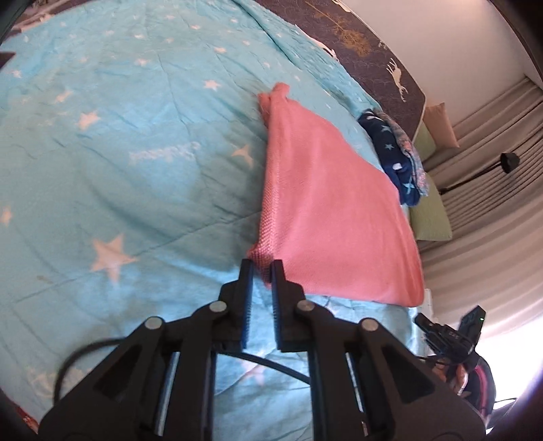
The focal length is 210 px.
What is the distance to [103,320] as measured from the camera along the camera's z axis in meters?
0.075

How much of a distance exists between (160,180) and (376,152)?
0.568 m

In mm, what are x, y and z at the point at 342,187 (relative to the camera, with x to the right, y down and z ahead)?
(98, -33, 244)

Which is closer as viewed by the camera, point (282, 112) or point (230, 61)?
point (282, 112)

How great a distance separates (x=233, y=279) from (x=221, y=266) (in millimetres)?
12

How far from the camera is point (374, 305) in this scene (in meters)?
0.215

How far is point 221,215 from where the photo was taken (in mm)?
144

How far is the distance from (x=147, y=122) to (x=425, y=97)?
1.678 m

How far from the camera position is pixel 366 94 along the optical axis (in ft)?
2.657

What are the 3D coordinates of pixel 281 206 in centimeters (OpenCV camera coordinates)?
(1.4, -0.6, 16.2)

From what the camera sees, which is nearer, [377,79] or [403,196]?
[403,196]

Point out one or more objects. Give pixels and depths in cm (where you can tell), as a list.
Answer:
- pink cloth (325, 210): 20.2 cm
- green pillow (430, 217): 91.1 cm
- blue star-print quilt (136, 152): 12.6 cm
- black cable (272, 364)

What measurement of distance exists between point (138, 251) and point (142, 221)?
18 millimetres

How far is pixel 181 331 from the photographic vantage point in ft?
0.216

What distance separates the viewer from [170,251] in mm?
114

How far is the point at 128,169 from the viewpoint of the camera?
11.8cm

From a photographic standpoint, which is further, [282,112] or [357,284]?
[282,112]

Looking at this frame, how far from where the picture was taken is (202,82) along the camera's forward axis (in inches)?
7.72
